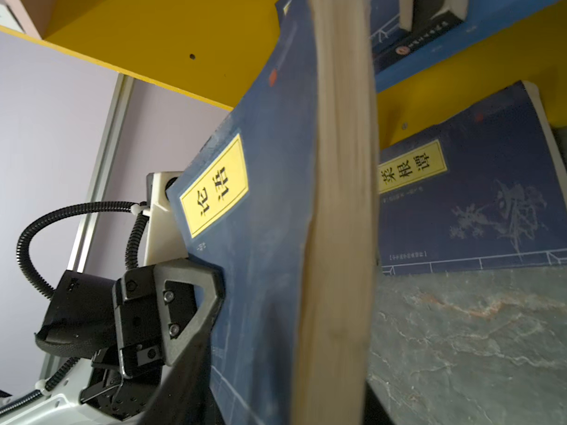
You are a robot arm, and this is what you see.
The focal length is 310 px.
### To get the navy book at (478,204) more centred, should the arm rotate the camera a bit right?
yes

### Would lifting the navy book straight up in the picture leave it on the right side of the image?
yes

